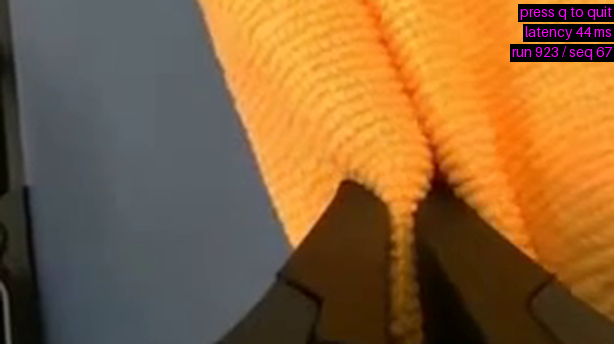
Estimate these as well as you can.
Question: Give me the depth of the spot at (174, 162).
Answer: 5.9 inches

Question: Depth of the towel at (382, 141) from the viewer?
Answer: 4.1 inches

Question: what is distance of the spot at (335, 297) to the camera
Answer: 2.8 inches

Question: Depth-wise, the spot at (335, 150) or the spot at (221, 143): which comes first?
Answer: the spot at (335, 150)

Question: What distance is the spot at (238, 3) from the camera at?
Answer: 4.6 inches

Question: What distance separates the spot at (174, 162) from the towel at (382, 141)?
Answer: 2.3 inches

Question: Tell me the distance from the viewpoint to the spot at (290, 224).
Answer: 4.6 inches

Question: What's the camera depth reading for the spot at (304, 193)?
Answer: 4.5 inches

